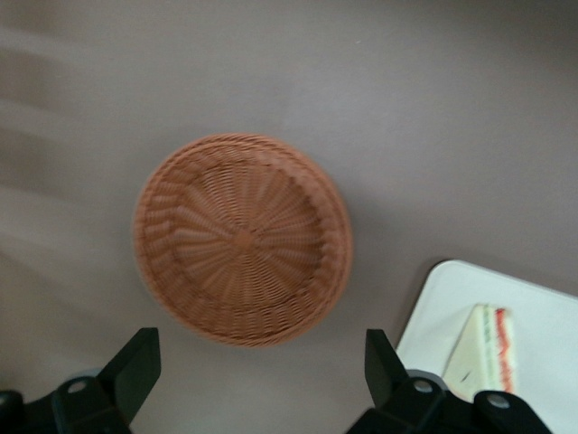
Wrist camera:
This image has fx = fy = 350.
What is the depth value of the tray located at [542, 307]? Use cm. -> 49.7
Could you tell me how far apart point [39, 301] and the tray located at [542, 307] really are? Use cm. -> 77.7
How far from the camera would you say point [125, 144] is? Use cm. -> 50.3
